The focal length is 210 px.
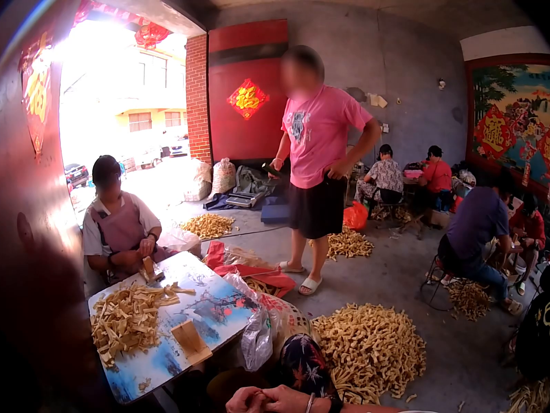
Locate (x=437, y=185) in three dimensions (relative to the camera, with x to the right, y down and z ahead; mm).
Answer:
(1685, -266, 1732)

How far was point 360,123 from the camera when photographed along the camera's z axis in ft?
2.756

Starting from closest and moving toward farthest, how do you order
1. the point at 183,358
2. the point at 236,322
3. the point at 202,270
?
the point at 183,358
the point at 236,322
the point at 202,270

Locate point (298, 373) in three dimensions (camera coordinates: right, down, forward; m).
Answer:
(0.061, 0.451, 0.442)

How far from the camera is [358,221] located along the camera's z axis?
6.289 feet

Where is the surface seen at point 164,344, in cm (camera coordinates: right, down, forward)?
(-34.3, 40.9, 47.7)

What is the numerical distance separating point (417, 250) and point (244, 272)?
5.023 feet

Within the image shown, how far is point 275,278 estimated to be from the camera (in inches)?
49.05

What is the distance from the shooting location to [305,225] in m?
1.122

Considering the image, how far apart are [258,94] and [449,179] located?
2.610 meters

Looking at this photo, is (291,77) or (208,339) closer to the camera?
(208,339)

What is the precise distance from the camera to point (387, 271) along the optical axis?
1.411m

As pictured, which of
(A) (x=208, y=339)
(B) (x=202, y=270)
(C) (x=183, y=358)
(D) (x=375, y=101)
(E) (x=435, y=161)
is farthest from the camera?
(D) (x=375, y=101)

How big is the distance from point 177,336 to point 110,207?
75.5 cm

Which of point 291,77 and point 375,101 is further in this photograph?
point 375,101

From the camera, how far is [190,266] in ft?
2.808

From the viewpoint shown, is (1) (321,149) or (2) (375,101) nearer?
(1) (321,149)

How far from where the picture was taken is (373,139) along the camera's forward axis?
860 millimetres

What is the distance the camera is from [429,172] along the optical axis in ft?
6.112

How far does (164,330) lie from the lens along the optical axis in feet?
1.738

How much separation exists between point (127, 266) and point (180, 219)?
1.536 metres

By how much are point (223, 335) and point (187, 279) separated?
32.6cm

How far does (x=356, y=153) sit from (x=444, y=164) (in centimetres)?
168.5
